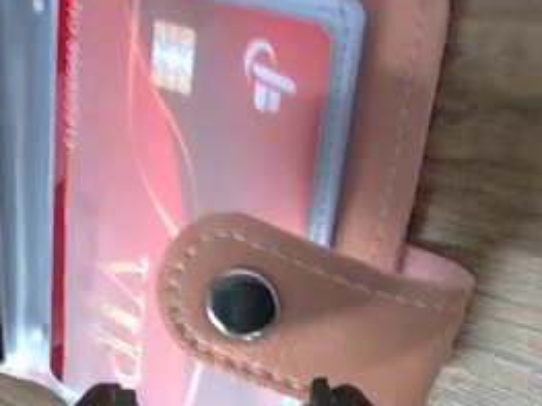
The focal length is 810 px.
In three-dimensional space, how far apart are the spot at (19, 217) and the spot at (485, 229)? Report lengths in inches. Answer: 3.5 inches
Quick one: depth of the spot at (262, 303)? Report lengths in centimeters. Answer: 10.6 centimeters
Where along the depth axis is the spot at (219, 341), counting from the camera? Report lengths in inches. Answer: 4.2 inches
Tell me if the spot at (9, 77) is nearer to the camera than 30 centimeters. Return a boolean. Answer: true
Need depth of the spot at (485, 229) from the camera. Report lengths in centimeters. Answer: 11.8 centimeters
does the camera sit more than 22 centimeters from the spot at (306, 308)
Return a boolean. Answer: false
